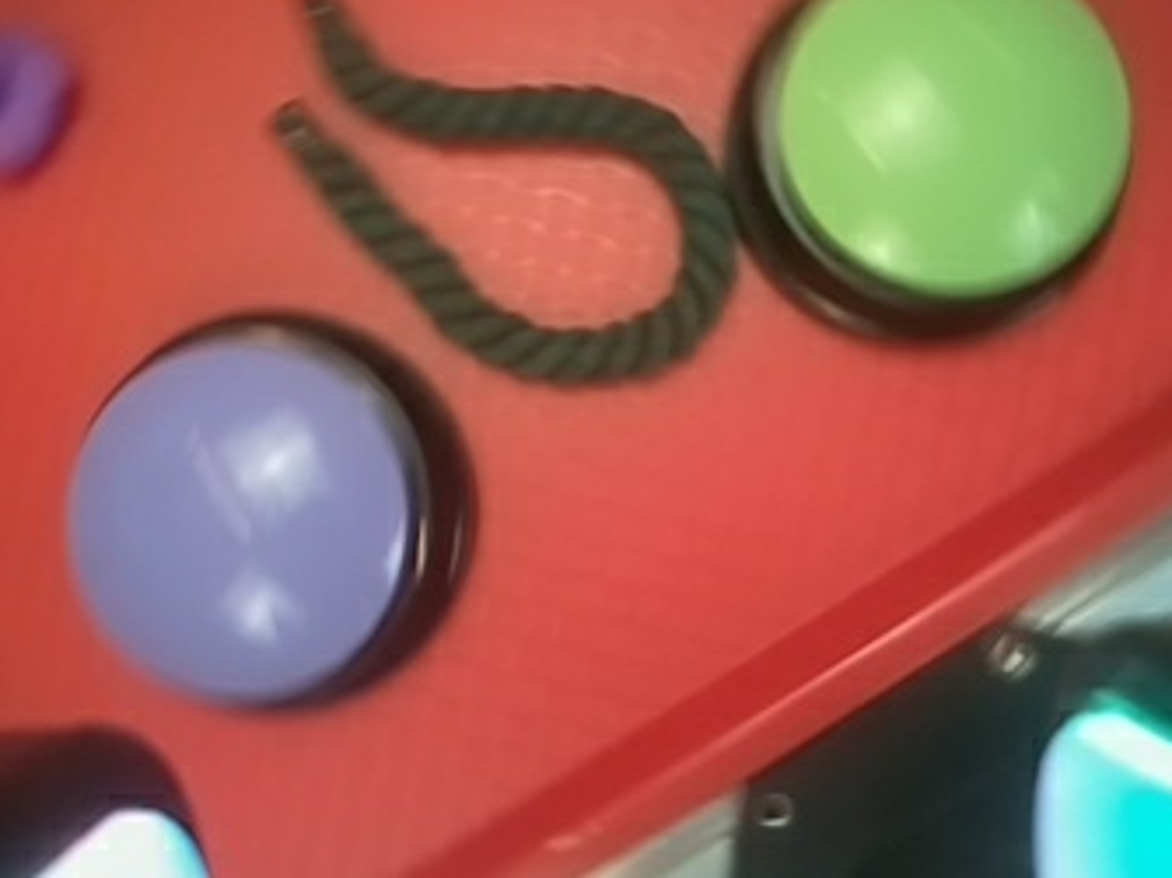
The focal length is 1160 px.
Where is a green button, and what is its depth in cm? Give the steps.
Position in the image: (949, 110)
Opposite edges: (787, 36), (1115, 200)
Size in the image = sqrt((1115 - 787)^2 + (200 - 36)^2) = 367 px
Physical size ≈ 7.4 cm
Distance = focal length * physical size / size in the image = 1160 * 7.4 / 367 = 23.4 cm
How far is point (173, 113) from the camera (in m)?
0.269
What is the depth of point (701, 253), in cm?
26.0
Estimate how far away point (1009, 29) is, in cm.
22.8
